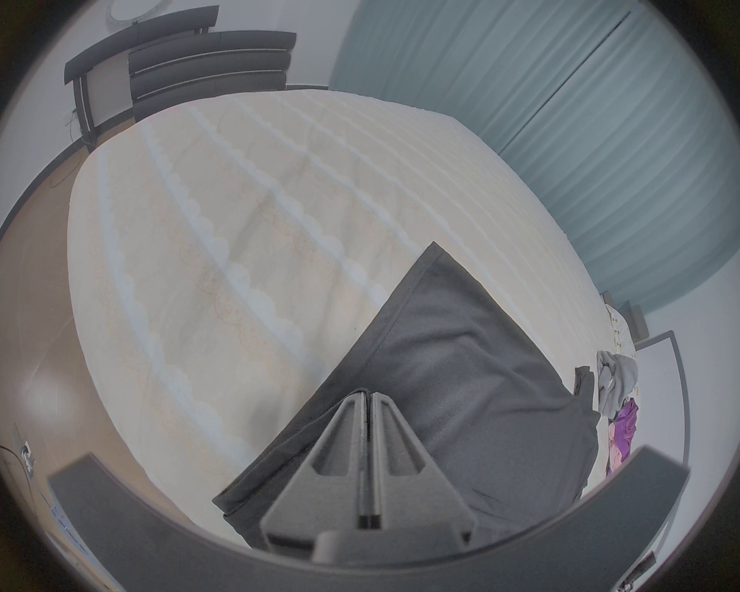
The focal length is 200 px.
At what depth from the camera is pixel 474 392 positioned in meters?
0.160

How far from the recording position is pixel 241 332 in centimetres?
11.7

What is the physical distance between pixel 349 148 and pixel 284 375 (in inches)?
11.83

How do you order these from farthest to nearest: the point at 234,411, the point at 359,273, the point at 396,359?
the point at 359,273
the point at 396,359
the point at 234,411

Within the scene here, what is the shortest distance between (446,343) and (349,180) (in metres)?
0.206

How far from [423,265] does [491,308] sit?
0.102 meters

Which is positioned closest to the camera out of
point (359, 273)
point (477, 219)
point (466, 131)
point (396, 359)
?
point (396, 359)

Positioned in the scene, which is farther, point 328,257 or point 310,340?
point 328,257

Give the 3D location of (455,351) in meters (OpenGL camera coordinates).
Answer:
(0.078, -0.050, -0.170)

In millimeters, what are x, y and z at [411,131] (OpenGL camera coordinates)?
(102, 396, -391)

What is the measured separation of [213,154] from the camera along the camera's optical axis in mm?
160

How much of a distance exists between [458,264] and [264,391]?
21.8 centimetres

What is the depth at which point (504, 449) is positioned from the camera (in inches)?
5.84

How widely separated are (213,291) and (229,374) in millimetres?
58

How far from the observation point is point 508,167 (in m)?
0.767

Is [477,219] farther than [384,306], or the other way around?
[477,219]

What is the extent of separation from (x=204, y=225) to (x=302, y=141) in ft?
0.596

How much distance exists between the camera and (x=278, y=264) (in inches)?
5.70

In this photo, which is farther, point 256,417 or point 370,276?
point 370,276

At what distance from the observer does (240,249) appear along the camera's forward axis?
13.6 centimetres

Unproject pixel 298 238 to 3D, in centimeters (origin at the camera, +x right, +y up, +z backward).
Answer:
(-5.9, 4.8, -16.0)

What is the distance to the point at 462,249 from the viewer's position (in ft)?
0.806

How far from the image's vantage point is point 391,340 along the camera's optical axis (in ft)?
0.503
